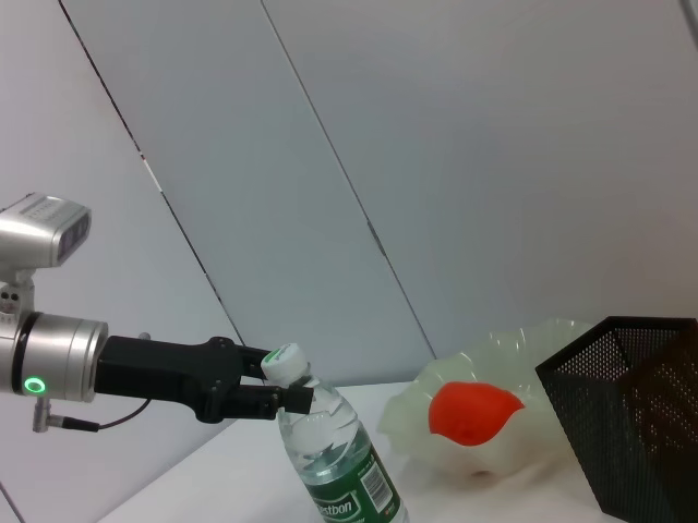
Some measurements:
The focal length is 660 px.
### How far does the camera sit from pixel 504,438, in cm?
Somewhere near 49.8 cm.

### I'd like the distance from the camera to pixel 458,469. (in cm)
Estimated at 54.1 cm.

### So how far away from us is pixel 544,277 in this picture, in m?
Approximately 0.669 m.

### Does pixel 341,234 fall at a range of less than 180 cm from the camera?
yes

